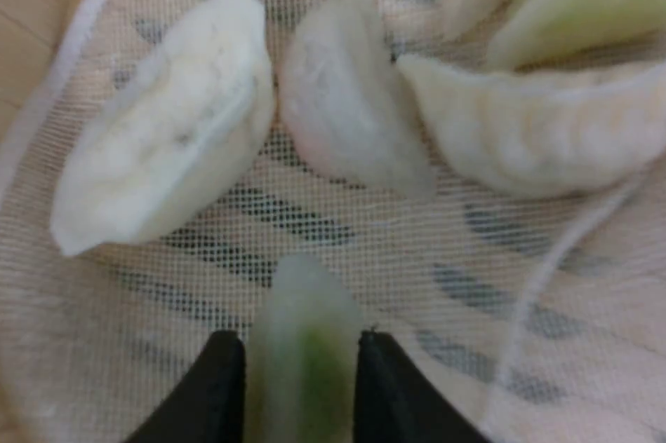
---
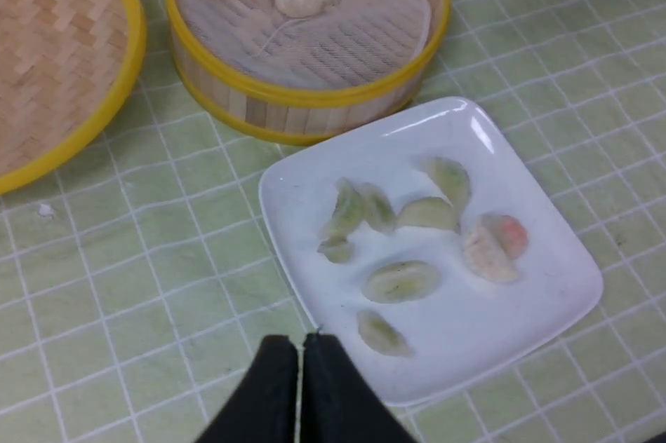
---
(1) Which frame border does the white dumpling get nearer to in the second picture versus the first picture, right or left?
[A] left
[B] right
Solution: B
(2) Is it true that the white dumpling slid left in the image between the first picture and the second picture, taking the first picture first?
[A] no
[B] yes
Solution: A
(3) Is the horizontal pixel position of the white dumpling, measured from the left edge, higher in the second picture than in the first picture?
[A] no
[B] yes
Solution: B
